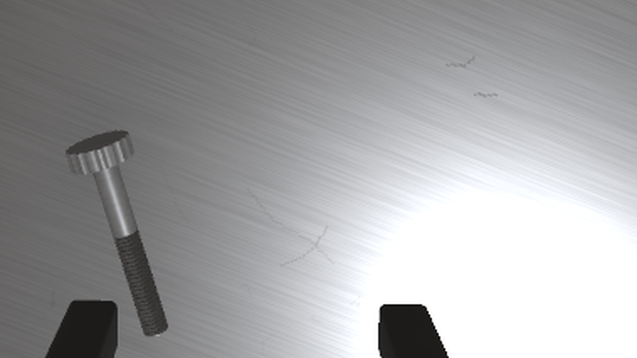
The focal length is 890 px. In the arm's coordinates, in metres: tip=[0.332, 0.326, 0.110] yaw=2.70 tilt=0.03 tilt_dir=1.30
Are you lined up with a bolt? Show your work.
Bolt: pixel (121, 219)
Where the gripper would land: (247, 259)
Error right in the image ≈ -0.023 m
Error up in the image ≈ 0.011 m
Image right, in the arm's axes = (cos(yaw), sin(yaw)) = (cos(2.70), sin(2.70)) = (-0.904, 0.427)
Image up, in the arm's axes = (-sin(yaw), cos(yaw)) = (-0.427, -0.904)
Move = error right * image right + error up * image up = -0.023 * (-0.904, 0.427) + 0.011 * (-0.427, -0.904) = (0.016, -0.020) m
New position = tip + move = (0.332, 0.326) + (0.016, -0.020) = (0.348, 0.306) m
Length of the move = sqrt(0.016^2 + (-0.020)^2) = 0.026 m
Lined up (within 0.02 m)? 0.026 >= 0.02, so no
